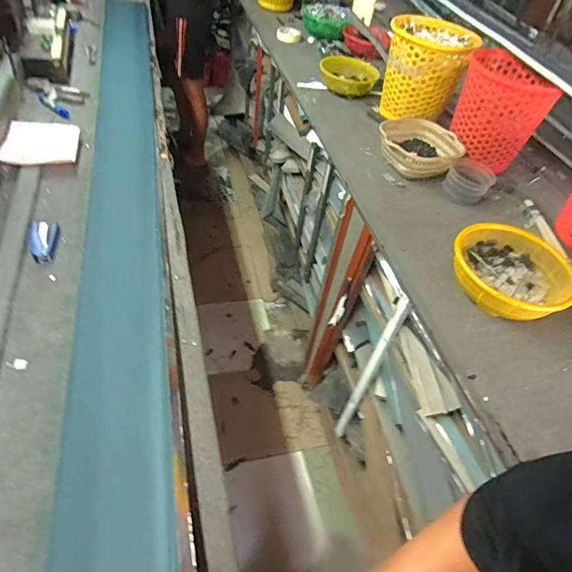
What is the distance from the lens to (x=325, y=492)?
1490 mm

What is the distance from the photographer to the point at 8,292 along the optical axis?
0.83 metres

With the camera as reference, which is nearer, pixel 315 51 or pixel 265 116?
pixel 315 51

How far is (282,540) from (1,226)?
4.265 ft

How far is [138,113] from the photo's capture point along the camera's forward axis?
51.86 inches

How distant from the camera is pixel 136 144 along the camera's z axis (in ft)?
3.90

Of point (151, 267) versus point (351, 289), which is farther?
point (351, 289)

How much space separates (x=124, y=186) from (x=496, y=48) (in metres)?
1.03

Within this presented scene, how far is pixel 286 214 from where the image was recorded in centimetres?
188.5

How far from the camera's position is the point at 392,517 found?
3.486 feet

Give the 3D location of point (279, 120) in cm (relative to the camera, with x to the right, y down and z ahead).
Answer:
(-2.4, -64.7, 171.0)

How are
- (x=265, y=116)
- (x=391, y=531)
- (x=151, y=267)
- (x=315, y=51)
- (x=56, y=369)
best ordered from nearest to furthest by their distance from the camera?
(x=56, y=369), (x=151, y=267), (x=391, y=531), (x=315, y=51), (x=265, y=116)

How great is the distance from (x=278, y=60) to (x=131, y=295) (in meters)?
1.14

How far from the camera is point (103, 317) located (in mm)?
787

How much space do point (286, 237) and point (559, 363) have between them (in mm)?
1504

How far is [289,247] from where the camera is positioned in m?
2.09

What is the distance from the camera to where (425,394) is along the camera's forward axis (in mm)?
909

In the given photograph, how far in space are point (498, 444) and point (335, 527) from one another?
1002 millimetres

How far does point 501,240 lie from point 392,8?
5.220 feet

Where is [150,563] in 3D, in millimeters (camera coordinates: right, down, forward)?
(-169, 347, 510)

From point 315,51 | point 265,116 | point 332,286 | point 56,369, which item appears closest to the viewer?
point 56,369

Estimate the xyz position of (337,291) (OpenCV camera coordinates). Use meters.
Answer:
(0.161, 0.019, 1.310)

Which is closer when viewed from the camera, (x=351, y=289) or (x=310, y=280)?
(x=351, y=289)
